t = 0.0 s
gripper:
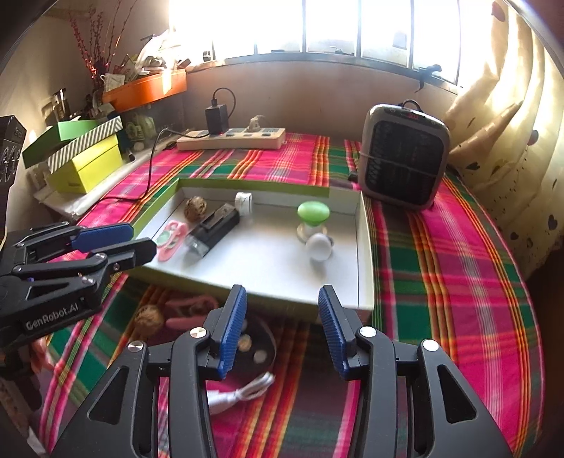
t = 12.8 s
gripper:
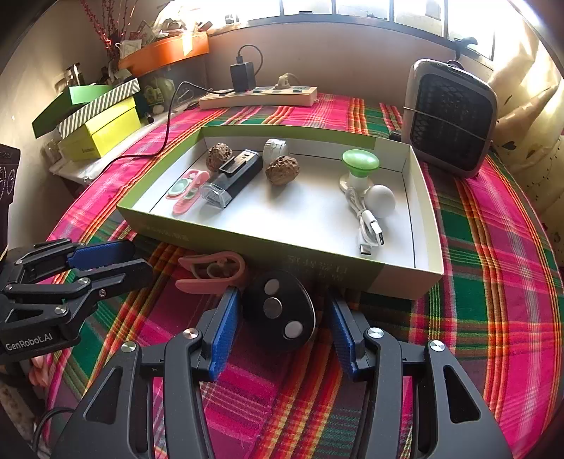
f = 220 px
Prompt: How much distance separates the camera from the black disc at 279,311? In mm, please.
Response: 103 mm

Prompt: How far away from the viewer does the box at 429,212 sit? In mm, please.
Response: 122 mm

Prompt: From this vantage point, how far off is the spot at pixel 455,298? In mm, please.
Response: 113 mm

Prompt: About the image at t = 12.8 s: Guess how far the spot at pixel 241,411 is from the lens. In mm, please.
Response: 87 mm

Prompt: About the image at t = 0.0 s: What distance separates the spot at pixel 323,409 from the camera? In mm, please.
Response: 112 mm

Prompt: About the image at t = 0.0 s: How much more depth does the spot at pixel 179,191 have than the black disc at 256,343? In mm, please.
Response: 144 mm

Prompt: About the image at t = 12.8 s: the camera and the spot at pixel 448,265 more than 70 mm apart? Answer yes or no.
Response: yes

